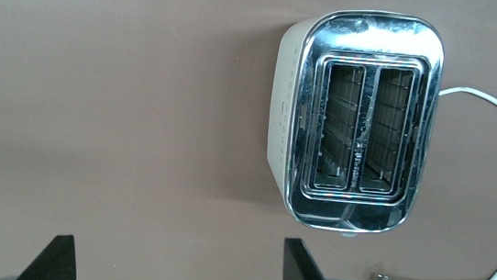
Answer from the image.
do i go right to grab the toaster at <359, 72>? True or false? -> true
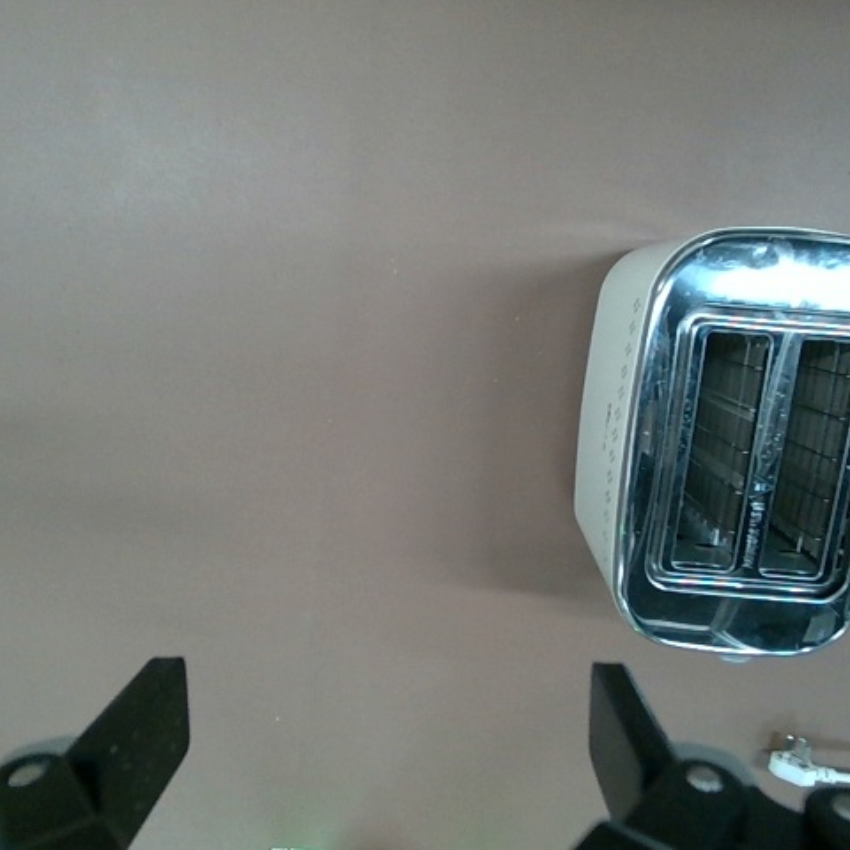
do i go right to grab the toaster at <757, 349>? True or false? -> true
